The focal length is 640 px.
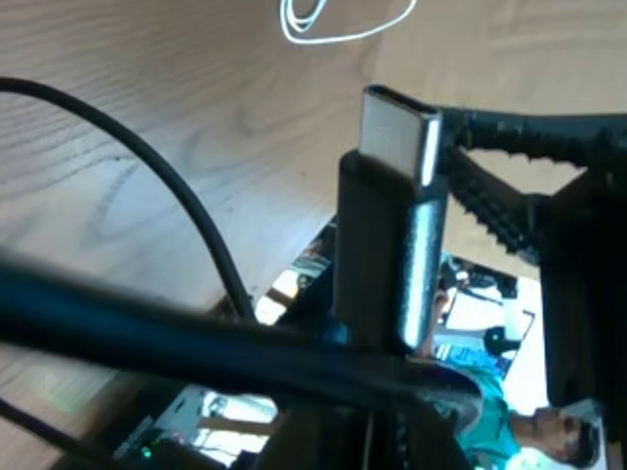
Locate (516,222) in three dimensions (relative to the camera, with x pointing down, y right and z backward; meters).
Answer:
(-0.004, 0.065, -0.198)

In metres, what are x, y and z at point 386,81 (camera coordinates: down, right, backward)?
(-0.210, 0.101, -0.856)

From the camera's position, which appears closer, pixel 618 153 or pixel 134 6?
pixel 618 153

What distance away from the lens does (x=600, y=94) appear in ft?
2.486

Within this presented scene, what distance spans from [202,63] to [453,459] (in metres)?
0.383

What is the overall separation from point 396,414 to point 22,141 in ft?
0.857

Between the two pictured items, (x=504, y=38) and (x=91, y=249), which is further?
(x=504, y=38)

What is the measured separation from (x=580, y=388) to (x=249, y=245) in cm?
47.7

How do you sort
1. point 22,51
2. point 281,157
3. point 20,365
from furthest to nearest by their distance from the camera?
point 281,157
point 20,365
point 22,51

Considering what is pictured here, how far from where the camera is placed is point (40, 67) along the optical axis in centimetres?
28.5

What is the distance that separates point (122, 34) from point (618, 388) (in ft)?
0.919

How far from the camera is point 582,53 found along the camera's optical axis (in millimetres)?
747

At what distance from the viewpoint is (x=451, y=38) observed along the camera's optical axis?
2.627 feet

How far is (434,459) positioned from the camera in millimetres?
70

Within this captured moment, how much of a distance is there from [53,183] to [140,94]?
7.3 centimetres

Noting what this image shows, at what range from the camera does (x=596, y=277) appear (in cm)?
19.7

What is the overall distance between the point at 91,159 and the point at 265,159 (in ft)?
0.851

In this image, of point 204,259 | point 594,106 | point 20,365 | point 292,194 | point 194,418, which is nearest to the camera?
point 20,365

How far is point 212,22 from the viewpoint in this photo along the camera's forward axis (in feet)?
1.342

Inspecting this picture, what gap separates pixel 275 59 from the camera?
52.7 cm

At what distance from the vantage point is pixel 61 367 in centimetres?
39.3

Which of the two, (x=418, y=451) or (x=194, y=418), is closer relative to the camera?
(x=418, y=451)

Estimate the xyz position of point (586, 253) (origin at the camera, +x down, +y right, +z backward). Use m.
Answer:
(0.006, 0.089, -0.200)
